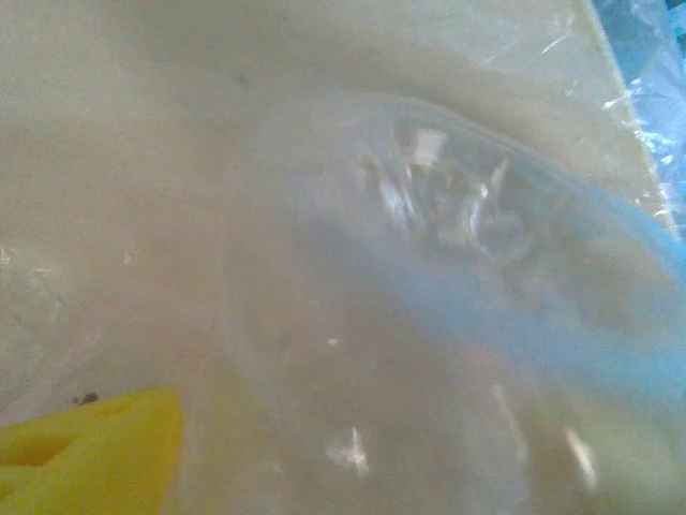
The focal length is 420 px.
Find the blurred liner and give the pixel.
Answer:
(450,204)

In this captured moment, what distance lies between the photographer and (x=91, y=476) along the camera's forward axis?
65 mm

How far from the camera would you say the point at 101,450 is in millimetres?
67
